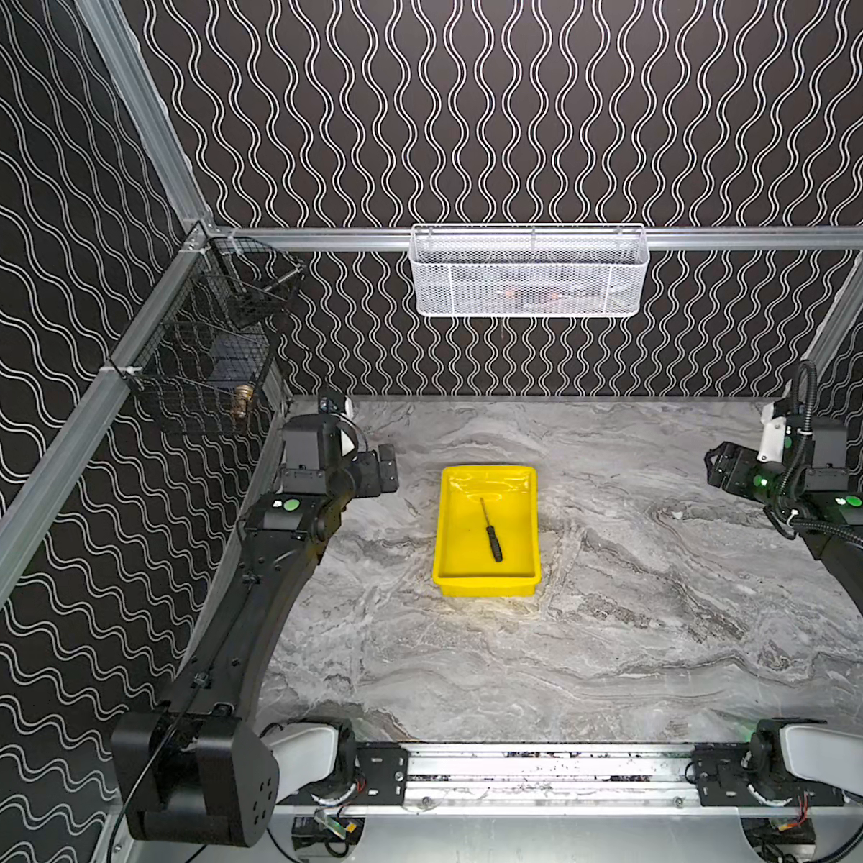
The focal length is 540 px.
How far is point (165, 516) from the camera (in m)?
0.86
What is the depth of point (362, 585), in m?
0.95
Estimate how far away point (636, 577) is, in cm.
96.3
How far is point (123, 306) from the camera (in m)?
0.77
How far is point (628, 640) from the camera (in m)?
0.89
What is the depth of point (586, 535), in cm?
101.4
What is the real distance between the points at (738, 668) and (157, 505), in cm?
95.6
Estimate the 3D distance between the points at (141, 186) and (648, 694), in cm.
109.4
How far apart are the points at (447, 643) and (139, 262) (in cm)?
74.9
